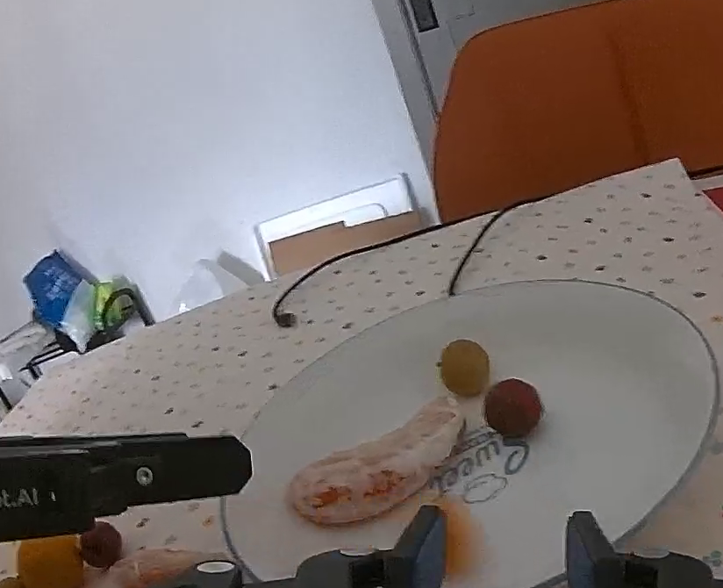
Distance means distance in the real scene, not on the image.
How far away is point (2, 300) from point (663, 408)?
7.928 ft

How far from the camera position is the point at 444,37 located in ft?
5.231

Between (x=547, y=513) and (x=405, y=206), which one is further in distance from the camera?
(x=405, y=206)

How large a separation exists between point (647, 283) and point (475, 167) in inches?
14.03

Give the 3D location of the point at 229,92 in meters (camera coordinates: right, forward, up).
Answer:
(-0.385, 1.758, 0.560)

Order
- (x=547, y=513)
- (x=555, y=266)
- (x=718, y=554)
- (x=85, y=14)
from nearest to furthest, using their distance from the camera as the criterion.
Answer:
(x=718, y=554) → (x=547, y=513) → (x=555, y=266) → (x=85, y=14)

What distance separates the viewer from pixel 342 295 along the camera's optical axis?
51.8cm

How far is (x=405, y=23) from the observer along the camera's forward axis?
159.4 centimetres

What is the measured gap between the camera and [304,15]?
1645 mm

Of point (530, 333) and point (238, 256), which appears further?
point (238, 256)

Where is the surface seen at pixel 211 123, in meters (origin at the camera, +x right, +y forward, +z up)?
(-0.441, 1.802, 0.485)

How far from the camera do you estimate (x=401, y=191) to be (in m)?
1.771

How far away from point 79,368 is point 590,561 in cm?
64.5

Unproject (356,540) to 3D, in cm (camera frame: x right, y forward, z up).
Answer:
(-0.4, 25.1, -9.8)

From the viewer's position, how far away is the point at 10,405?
209.2 centimetres

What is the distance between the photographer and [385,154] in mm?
1764

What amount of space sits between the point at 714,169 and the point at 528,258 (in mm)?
212

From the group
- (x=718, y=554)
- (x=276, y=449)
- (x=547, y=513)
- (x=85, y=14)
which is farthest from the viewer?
(x=85, y=14)

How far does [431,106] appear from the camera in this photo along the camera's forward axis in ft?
5.482

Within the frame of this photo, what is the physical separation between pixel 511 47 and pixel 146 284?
1.609 meters

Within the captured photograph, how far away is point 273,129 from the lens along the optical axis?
1785 millimetres

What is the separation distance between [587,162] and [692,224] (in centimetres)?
29.8
